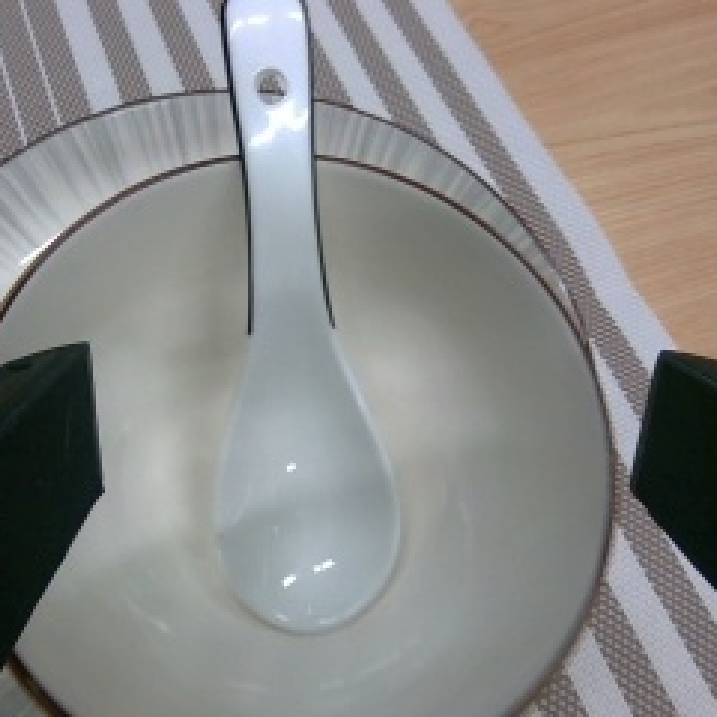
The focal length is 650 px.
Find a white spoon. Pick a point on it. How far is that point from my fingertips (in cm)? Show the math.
Where the fingertips would meet: at (363, 402), depth ≈ 11.4 cm
White spoon: at (294, 434), depth ≈ 14.8 cm
Forward = object depth - fingertip depth = 14.8 - 11.4 = 3.4 cm
Right of the fingertips ≈ -1.3 cm
Down from the fingertips ≈ 1.0 cm
Straight-line distance = √(forward² + right² + down²) = √(3.4² + (-1.3)² + 1.0²) = 3.8 cm
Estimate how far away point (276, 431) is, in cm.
14.7
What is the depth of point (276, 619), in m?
0.14
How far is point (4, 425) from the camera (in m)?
0.07
